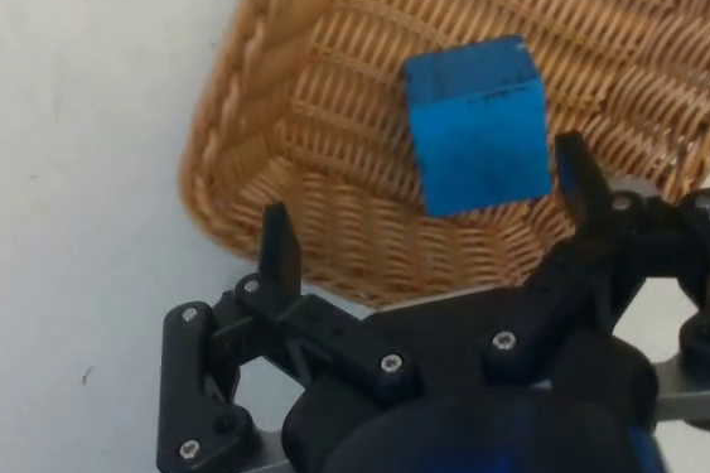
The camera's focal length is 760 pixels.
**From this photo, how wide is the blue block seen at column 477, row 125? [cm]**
4.9

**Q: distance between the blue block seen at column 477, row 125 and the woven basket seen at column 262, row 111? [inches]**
3.7

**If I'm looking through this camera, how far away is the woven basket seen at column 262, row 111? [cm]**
32.7

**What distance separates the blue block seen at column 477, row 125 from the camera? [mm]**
289

